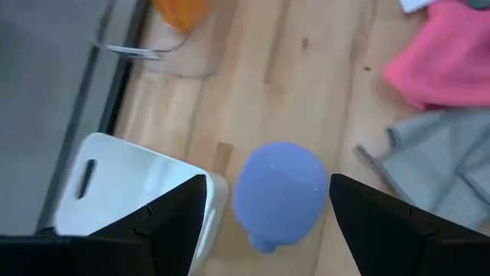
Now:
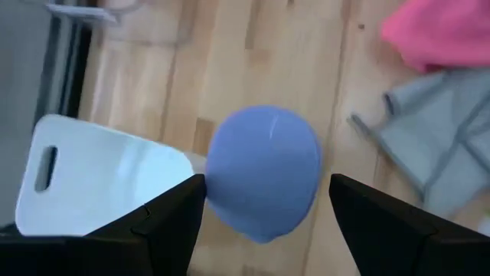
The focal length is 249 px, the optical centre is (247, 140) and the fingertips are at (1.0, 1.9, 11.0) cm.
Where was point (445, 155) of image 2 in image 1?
[445, 187]
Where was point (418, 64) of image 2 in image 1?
[417, 103]
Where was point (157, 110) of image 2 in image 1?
[183, 132]
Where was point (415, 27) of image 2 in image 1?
[414, 71]
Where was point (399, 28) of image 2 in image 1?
[398, 72]
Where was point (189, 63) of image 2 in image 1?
[213, 92]
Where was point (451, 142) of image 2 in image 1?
[450, 175]
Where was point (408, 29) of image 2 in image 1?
[408, 73]
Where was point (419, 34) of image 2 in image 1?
[418, 77]
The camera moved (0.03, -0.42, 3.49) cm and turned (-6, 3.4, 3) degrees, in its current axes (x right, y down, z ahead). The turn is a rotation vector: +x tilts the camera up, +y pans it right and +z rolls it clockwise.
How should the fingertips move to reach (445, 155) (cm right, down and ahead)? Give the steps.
Same point in image 1: (445, 187)
Lens distortion: small
With the camera's turn undone = (445, 187) rotated by (6, -3.4, -3) degrees = (421, 150)
Parallax in x = 421 − 445 = -24 px
Pixels from centre = 421 − 247 = 174 px
Depth = (focal length × move right − pixels from centre × move ahead) / parallax = (249 × 0.03 − 174 × 3.49) / (-24) = (7.47 − 607.26) / (-24) = -599.79 / (-24) = 25.0 cm
Right of the camera ≈ 20.3 cm
Down from the camera ≈ 1.5 cm
Offset = (right, down, depth) − fingertips = (20.3, 1.5, 25.0) − (1.0, 1.9, 11.0) = (19.3, -0.4, 14.0) cm
Between the fingers? no
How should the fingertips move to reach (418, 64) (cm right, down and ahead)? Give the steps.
Same point in image 1: (417, 103)
Lens distortion: small
With the camera's turn undone = (417, 103) rotated by (6, -3.4, -3) degrees = (397, 69)
Parallax in x = 397 − 418 = -21 px
Pixels from centre = 397 − 247 = 150 px
Depth = (focal length × move right − pixels from centre × move ahead) / parallax = (249 × 0.03 − 150 × 3.49) / (-21) = (7.47 − 523.5) / (-21) = -516.03 / (-21) = 24.6 cm
Right of the camera ≈ 17.2 cm
Down from the camera ≈ -7.6 cm
Offset = (right, down, depth) − fingertips = (17.2, -7.6, 24.6) − (1.0, 1.9, 11.0) = (16.2, -9.5, 13.6) cm
Between the fingers? no
